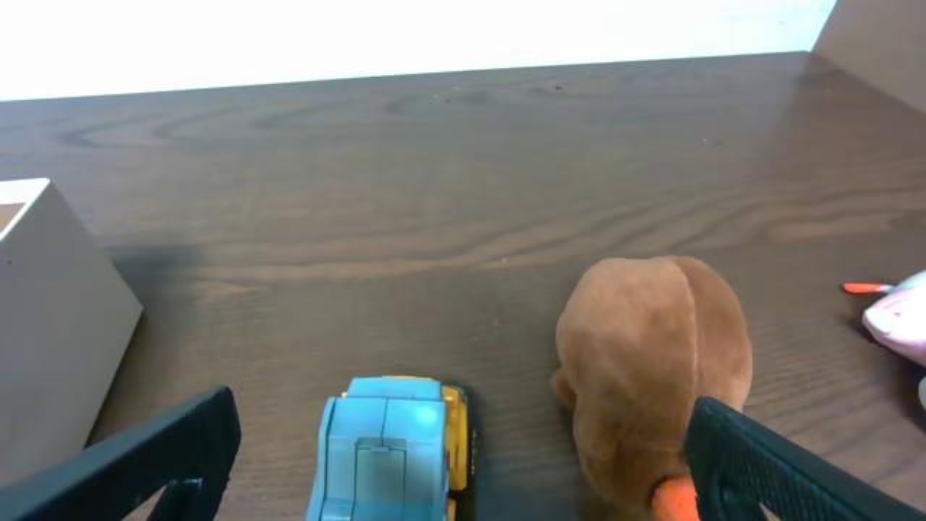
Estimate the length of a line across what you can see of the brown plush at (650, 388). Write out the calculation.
Actual size ≈ 9.0 cm
Endpoints: (556, 388), (748, 388)
Size in the image = 748 - 556 = 192 px
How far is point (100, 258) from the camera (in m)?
0.262
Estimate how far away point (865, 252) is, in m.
0.335
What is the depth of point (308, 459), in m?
0.232
